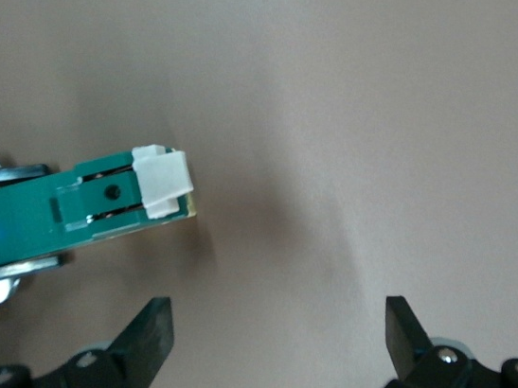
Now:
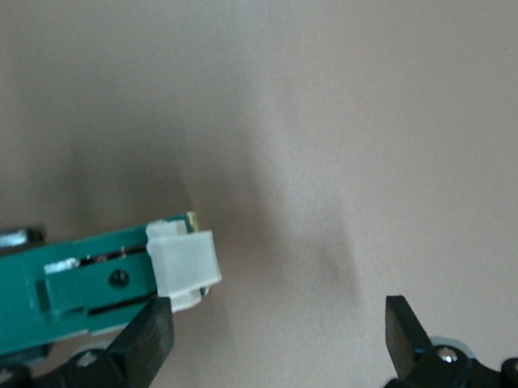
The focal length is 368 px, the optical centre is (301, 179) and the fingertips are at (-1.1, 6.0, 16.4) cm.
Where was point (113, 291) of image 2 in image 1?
[108, 202]
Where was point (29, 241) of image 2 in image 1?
[45, 173]
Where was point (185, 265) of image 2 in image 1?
[162, 178]
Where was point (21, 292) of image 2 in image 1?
[39, 208]
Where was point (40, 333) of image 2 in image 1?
[55, 241]
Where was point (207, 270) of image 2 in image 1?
[181, 181]
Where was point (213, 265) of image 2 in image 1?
[185, 177]
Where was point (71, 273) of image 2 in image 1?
[76, 189]
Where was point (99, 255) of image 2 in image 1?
[97, 173]
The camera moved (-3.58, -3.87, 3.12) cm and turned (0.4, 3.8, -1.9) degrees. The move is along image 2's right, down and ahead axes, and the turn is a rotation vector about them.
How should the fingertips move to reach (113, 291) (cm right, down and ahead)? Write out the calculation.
Match in image 1: (108, 202)
Lens distortion: small
With the camera's turn undone = (108, 202) rotated by (-0.4, -3.8, 1.9) degrees = (75, 198)
Parallax in y = 198 − 291 = -93 px
Pixels from centre = 198 − 179 = 19 px
Depth = (focal length × move down − pixels from centre × move ahead) / parallax = (368 × (-3.87) − 19 × 3.12) / (-93) = (-1424.16 − 59.28) / (-93) = -1483.44 / (-93) = 16.0 cm
Right of the camera = (x − centre x) × depth / focal length = (113 − 301) × 16.0 / 368 = -8.2 cm
Down from the camera = (y − centre y) × depth / focal length = (291 − 179) × 16.0 / 368 = 4.9 cm
Offset = (right, down, depth) − fingertips = (-8.2, 4.9, 16.0) − (-1.1, 6.0, 16.4) = (-7.1, -1.1, -0.4) cm
Is that point where the fingertips would close? no
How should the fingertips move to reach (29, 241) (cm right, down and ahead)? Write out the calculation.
Match in image 1: (45, 173)
Lens distortion: small
With the camera's turn undone = (45, 173) rotated by (-0.4, -3.8, 1.9) degrees = (7, 166)
Parallax in y = 166 − 241 = -75 px
Pixels from centre = 166 − 179 = -13 px
Depth = (focal length × move down − pixels from centre × move ahead) / parallax = (368 × (-3.87) − (-13) × 3.12) / (-75) = (-1424.16 − (-40.56)) / (-75) = -1383.6 / (-75) = 18.4 cm
Right of the camera ≈ -13.8 cm
Down from the camera ≈ 3.2 cm
Offset = (right, down, depth) − fingertips = (-13.8, 3.2, 18.4) − (-1.1, 6.0, 16.4) = (-12.7, -2.8, 2.0) cm
Is that point where the fingertips would close? no
